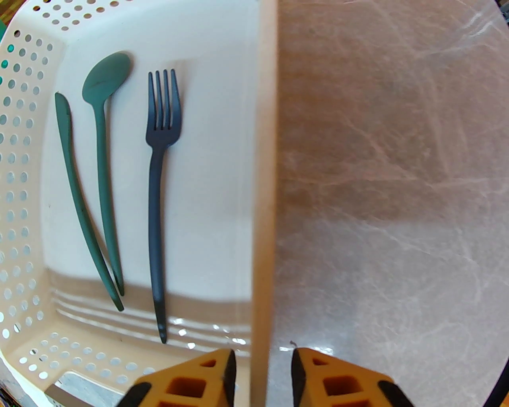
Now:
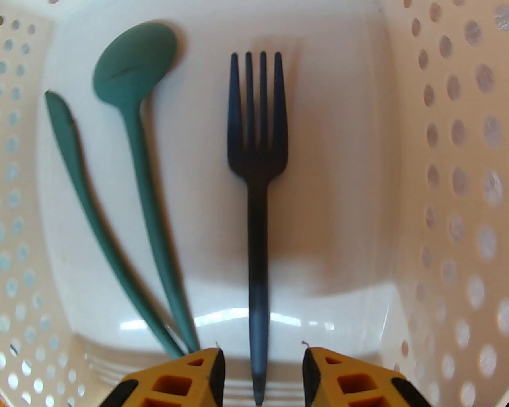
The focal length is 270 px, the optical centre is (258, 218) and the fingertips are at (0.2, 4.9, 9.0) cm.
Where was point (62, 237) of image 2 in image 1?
[51, 190]
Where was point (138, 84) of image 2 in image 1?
[104, 91]
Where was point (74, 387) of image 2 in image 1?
[35, 310]
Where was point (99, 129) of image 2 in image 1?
[83, 119]
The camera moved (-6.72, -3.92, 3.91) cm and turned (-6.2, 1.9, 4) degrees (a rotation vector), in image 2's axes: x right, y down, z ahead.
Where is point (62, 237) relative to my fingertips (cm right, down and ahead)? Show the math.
In image 1: (51, 190)
Lens distortion: too large to triangulate
Depth by eye ≈ 11.7 cm
Right of the camera ≈ -10.9 cm
Down from the camera ≈ 1.0 cm
Offset = (right, down, depth) - fingertips = (-10.9, 1.0, 11.7) - (0.2, 4.9, 9.0) = (-11.1, -3.9, 2.7) cm
Is that point where the fingertips would close? no
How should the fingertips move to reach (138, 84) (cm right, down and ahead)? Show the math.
In image 1: (104, 91)
Lens distortion: too large to triangulate
Depth by eye ≈ 8.8 cm
Right of the camera ≈ -4.8 cm
Down from the camera ≈ -5.4 cm
Offset = (right, down, depth) - fingertips = (-4.8, -5.4, 8.8) - (0.2, 4.9, 9.0) = (-5.0, -10.3, -0.2) cm
Is that point where the fingertips would close? no
